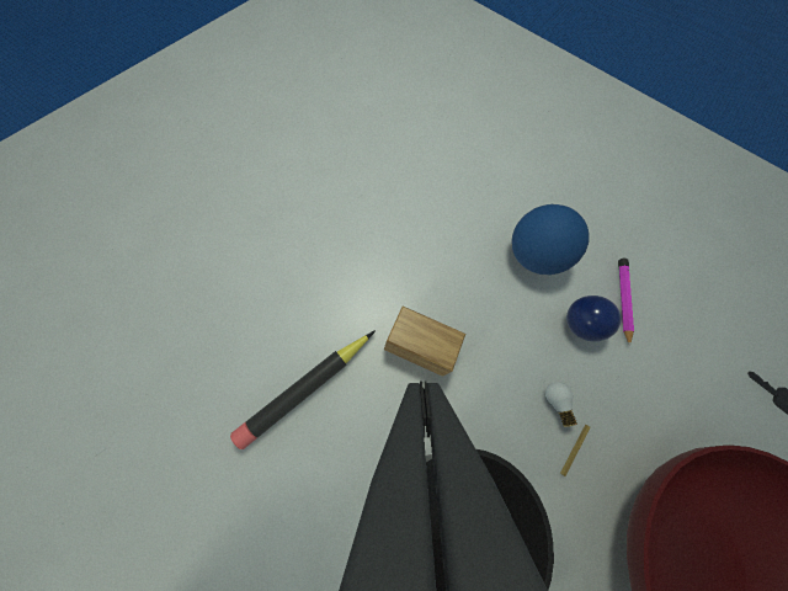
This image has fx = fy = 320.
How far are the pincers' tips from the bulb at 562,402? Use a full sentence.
Right now, the bulb at 562,402 is 18.0 centimetres from the gripper tips.
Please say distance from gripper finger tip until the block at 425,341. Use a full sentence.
The separation between the fingertips and the block at 425,341 measures 10.8 centimetres.
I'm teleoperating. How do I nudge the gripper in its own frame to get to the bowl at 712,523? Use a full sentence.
In the end effector's own frame, reaching the bowl at 712,523 takes a move of 24.4 centimetres right, 17.4 centimetres down and 4.1 centimetres forward.
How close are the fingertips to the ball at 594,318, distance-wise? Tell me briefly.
The ball at 594,318 lies roughly 20.5 centimetres from the fingertips.
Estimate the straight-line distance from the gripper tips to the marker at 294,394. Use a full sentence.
Measured from the fingertips, the marker at 294,394 is 14.4 centimetres away.
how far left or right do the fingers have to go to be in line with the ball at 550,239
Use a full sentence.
With respect to the gripper tips, the lateral displacement of the ball at 550,239 is 11.9 centimetres right.
